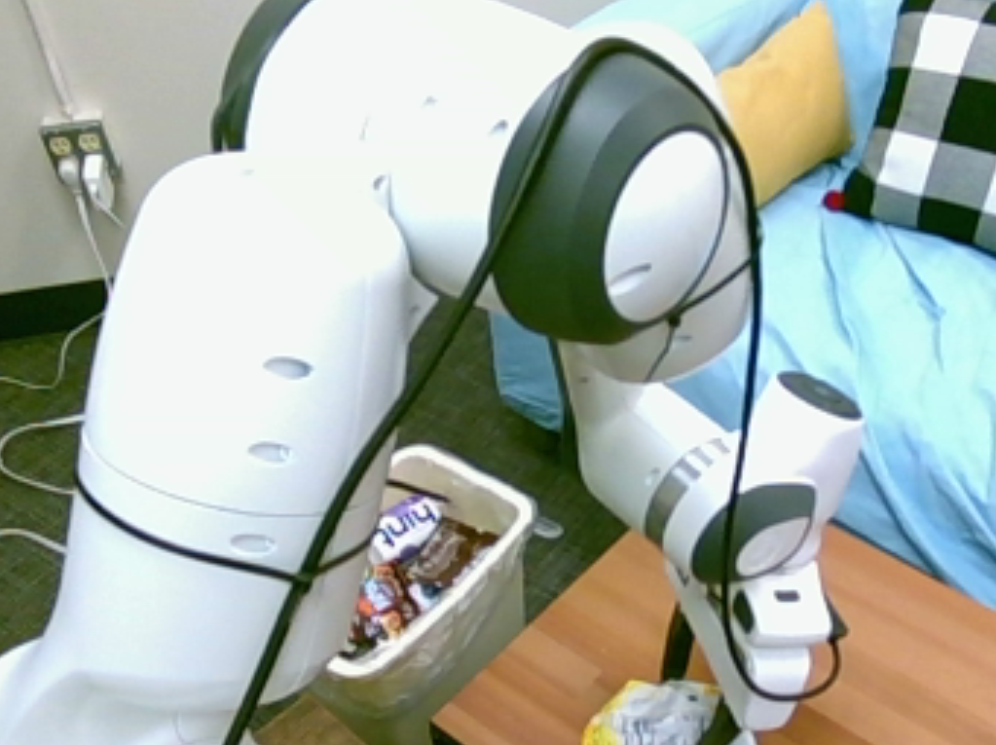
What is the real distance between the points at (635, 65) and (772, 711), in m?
0.574
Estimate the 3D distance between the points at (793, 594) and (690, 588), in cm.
13.6
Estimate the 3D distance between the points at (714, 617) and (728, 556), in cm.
18.0
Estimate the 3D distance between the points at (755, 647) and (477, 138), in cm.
53.4
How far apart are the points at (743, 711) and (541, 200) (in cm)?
57.3
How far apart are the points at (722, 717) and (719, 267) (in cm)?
47.9
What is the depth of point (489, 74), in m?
0.406
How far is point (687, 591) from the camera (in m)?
0.992
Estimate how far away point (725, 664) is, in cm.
92.1
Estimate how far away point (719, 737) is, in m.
0.958
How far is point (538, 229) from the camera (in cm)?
39.4
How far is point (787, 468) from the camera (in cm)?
78.8
